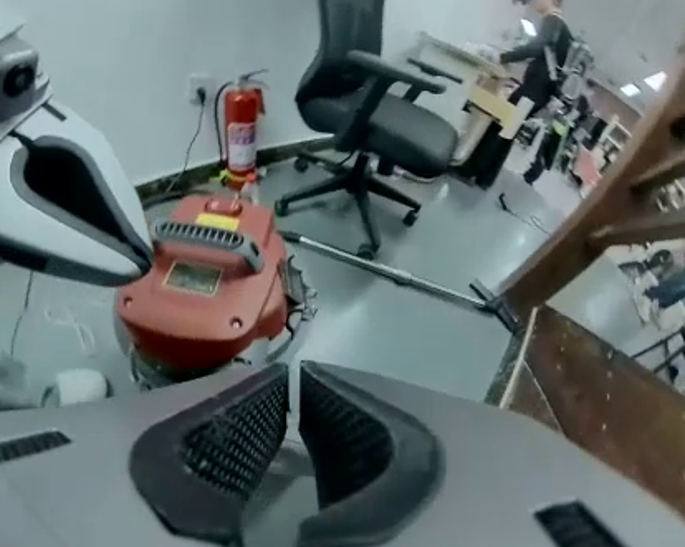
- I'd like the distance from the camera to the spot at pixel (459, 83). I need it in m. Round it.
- About 0.82 metres.
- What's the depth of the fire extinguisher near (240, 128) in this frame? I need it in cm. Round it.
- About 78 centimetres.
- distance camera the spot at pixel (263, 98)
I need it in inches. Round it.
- About 33 inches.
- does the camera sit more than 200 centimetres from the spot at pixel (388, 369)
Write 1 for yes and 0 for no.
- 0
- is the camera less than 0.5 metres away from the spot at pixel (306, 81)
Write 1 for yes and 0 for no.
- 0
